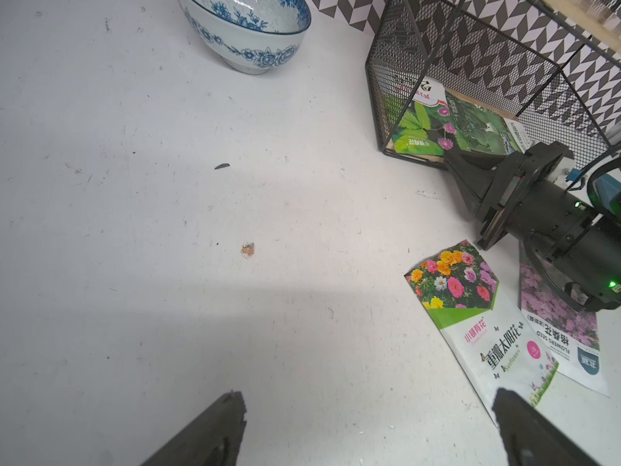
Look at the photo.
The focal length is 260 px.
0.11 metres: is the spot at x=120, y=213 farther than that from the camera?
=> yes
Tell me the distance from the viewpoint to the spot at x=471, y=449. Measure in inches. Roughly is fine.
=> about 7 inches
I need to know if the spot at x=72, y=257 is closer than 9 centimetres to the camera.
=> no
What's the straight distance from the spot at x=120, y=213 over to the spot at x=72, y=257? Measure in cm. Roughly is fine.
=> about 3 centimetres
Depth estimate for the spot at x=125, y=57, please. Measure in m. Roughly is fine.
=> about 0.26 metres
